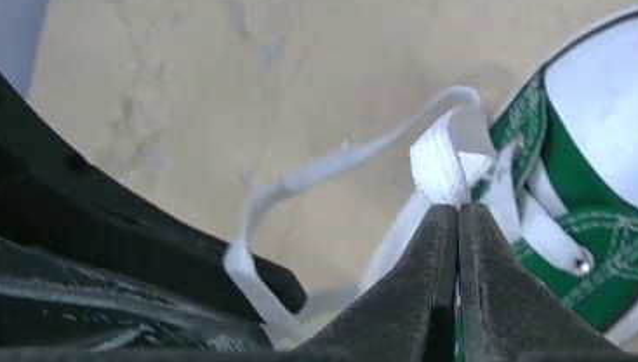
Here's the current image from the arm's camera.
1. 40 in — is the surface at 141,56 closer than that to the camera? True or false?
True
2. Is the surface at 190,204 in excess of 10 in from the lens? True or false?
True
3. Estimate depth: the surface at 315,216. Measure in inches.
Somewhere near 15.3 in.
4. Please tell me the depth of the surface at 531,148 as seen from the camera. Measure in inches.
Its depth is about 9.3 in.
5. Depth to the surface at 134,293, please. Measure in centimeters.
It's roughly 21.4 cm from the lens.
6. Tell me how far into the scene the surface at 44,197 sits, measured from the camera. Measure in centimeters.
That's 24.0 cm.
